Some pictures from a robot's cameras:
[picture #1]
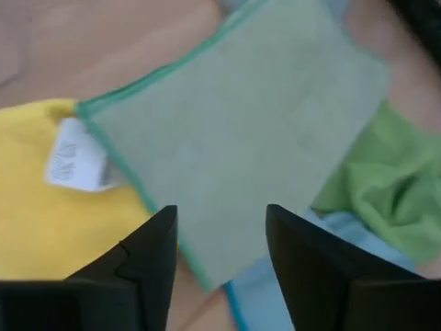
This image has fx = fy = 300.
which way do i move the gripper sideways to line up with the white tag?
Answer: Left.
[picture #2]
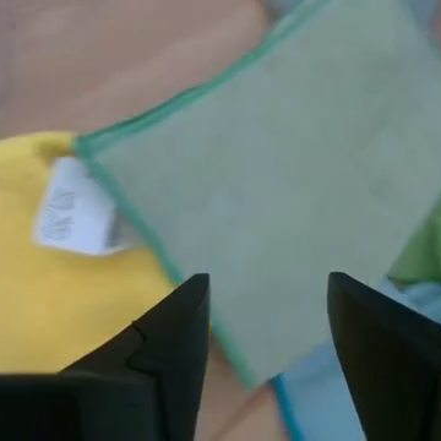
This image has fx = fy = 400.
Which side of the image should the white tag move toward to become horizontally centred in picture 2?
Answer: Right.
